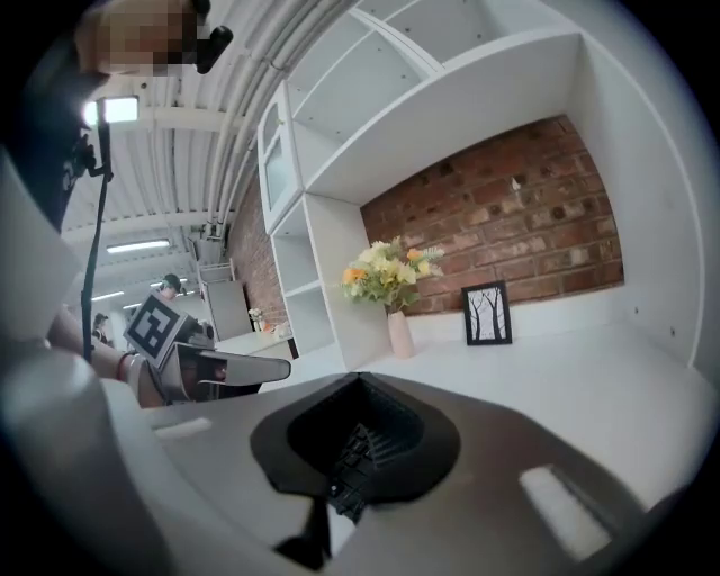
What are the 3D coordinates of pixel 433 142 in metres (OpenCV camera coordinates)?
(0.169, -0.341, 0.304)

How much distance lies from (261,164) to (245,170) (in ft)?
5.353

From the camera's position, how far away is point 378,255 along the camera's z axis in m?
0.350

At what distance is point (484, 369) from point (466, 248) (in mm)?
341

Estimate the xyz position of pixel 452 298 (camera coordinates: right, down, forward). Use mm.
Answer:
(295, 29, 507)

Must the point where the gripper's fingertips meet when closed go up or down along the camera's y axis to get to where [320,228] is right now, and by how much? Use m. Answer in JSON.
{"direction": "up", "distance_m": 0.215}

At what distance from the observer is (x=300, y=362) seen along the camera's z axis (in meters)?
0.566

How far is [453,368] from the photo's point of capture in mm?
320

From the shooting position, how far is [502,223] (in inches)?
14.67

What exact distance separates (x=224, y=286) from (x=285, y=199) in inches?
92.61

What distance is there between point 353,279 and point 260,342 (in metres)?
1.219

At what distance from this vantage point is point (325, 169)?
1.129ft

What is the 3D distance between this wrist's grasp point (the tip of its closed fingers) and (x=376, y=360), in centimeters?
38.7

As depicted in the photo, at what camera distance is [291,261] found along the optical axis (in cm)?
64.5

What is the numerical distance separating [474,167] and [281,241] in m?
0.710

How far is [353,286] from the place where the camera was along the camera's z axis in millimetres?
350

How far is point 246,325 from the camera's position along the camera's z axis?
6.779 ft

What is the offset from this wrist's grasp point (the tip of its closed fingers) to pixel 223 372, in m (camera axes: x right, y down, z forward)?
(-0.129, 0.030, 0.026)

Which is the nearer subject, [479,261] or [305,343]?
[479,261]

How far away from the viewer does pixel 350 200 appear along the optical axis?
527 mm

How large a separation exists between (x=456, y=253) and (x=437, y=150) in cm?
29.5

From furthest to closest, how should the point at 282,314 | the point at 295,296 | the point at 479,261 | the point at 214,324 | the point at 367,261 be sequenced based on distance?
the point at 214,324 > the point at 282,314 > the point at 295,296 > the point at 479,261 > the point at 367,261

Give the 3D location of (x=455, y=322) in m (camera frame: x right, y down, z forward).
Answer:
(0.261, 0.090, 0.432)

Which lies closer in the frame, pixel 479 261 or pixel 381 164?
pixel 381 164

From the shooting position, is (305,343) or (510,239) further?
(305,343)

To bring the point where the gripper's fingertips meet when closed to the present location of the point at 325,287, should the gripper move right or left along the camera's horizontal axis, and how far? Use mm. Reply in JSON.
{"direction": "left", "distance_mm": 79}

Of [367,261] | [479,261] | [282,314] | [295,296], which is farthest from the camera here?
[282,314]
